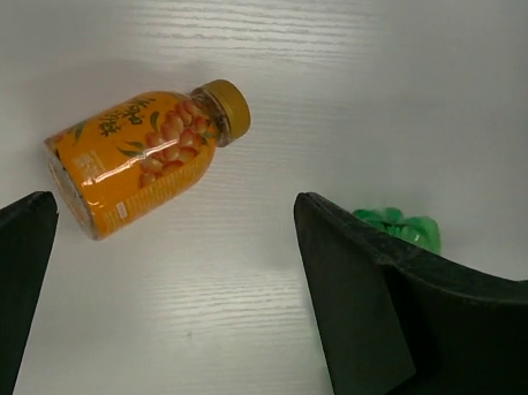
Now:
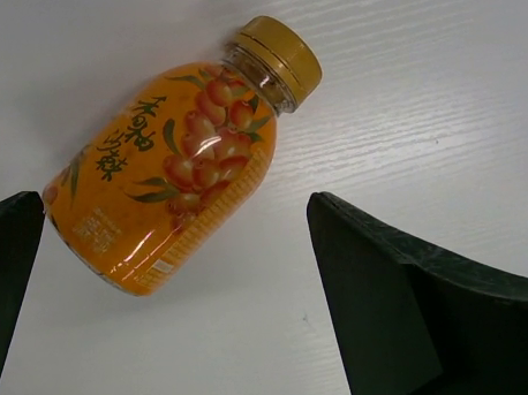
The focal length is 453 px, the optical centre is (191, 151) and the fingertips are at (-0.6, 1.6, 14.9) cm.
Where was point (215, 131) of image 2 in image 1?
[183, 127]
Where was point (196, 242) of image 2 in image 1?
[148, 203]
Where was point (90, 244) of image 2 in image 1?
[81, 172]
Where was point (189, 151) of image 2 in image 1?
[164, 133]
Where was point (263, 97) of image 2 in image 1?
[214, 122]
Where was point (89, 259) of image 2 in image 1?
[77, 182]
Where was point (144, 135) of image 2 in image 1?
[137, 116]
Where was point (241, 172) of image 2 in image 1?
[192, 160]
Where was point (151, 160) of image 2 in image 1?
[138, 131]
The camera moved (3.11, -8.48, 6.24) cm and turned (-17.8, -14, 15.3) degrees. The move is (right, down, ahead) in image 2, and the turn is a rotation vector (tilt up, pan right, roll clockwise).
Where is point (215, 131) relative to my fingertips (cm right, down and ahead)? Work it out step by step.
In image 1: (183, 127)
Lens distortion: small
Corrected for the turn = (183, 127) rotated by (17.8, 14, -15.3) degrees = (271, -35)
Disparity in y = -35 - 131 = -166 px
Pixels from centre = -35 - 151 = -186 px
Depth = (focal length * move down - pixels from centre * move ahead) / disparity = (453 * (-8.48) - (-186) * 6.24) / (-166) = (-3841.44 - (-1160.64)) / (-166) = -2680.8 / (-166) = 16.1 cm
Right of the camera = (x - centre x) * depth / focal length = (215 - 191) * 16.1 / 453 = 0.9 cm
Down from the camera = (y - centre y) * depth / focal length = (131 - 151) * 16.1 / 453 = -0.7 cm
Offset = (right, down, depth) - fingertips = (0.9, -0.7, 16.1) - (-0.6, 1.6, 14.9) = (1.5, -2.3, 1.2) cm
Would the fingertips close on that exact spot? no
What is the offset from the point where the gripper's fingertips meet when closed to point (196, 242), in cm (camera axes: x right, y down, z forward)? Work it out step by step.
In image 1: (148, 203)
Lens distortion: small
Corrected for the turn = (148, 203) rotated by (17.8, 14, -15.3) degrees = (255, 56)
Disparity in y = 56 - 242 = -186 px
Pixels from centre = 56 - 151 = -95 px
Depth = (focal length * move down - pixels from centre * move ahead) / disparity = (453 * (-8.48) - (-95) * 6.24) / (-186) = (-3841.44 - (-592.8)) / (-186) = -3248.64 / (-186) = 17.5 cm
Right of the camera = (x - centre x) * depth / focal length = (196 - 191) * 17.5 / 453 = 0.2 cm
Down from the camera = (y - centre y) * depth / focal length = (242 - 151) * 17.5 / 453 = 3.5 cm
Offset = (right, down, depth) - fingertips = (0.2, 3.5, 17.5) - (-0.6, 1.6, 14.9) = (0.8, 1.9, 2.6) cm
Would the fingertips close on that exact spot? no
